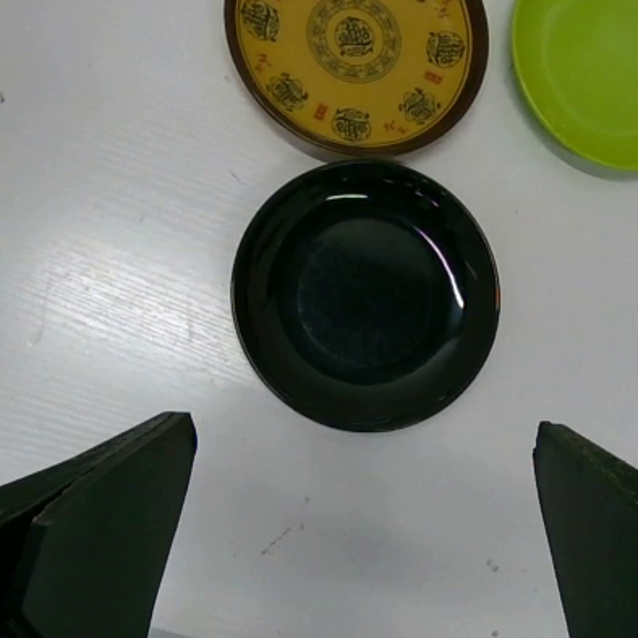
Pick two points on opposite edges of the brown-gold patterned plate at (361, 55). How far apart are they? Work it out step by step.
Physical size: about 14.5 cm
Opposite edges: (233, 60), (486, 60)
Size in pixels = 486 - 233 = 253 px
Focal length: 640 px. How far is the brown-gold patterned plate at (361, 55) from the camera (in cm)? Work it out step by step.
Distance = focal length * physical size / size in pixels = 640 * 14.5 / 253 = 36.7 cm
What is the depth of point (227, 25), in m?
0.337
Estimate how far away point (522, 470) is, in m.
0.381
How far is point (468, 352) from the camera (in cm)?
36.2
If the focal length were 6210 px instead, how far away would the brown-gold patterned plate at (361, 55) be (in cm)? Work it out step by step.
Distance = focal length * physical size / size in pixels = 6210 * 14.5 / 253 = 355.9 cm
